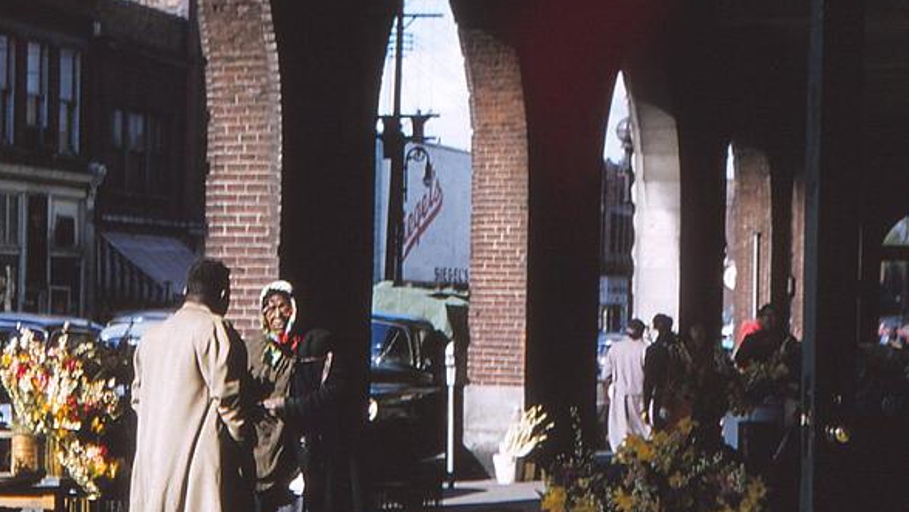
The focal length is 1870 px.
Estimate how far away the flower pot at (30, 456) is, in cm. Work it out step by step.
Endpoints: (27, 432), (27, 474)
Actual span ≈ 22.0 cm
Span in the image = 474 - 432 = 42 px
Distance from the camera = focal length * actual span / span in the image = 1870 * 22.0 / 42 = 979.5 cm
